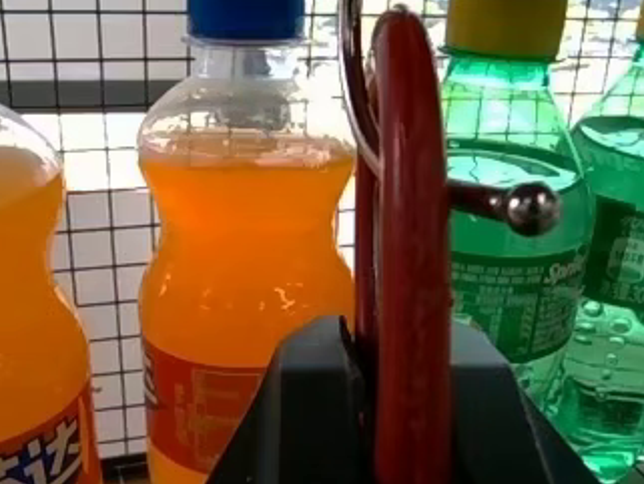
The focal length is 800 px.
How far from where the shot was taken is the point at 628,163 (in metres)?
0.25

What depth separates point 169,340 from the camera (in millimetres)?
212

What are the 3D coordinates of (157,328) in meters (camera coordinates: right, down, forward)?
(-0.045, 0.024, 0.215)

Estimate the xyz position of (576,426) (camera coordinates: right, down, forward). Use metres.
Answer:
(0.089, 0.064, 0.274)

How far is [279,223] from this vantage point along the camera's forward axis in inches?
7.78

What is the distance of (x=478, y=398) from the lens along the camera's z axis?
7.0cm

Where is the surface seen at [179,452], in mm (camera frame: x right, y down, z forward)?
(-40, 60, 221)

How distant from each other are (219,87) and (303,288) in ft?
0.18

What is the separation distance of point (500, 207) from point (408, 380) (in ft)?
0.05

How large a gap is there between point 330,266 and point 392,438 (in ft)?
0.48

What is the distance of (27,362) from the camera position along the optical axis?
17.4 cm

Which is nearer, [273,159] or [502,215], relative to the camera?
[502,215]

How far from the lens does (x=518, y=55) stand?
207 millimetres

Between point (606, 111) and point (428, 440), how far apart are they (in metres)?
0.22

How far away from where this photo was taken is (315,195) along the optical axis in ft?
0.66

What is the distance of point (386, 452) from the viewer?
61 millimetres

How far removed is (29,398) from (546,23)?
0.16 metres

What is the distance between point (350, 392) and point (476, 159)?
146 millimetres

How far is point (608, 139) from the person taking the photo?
9.99 inches

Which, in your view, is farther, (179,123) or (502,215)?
(179,123)
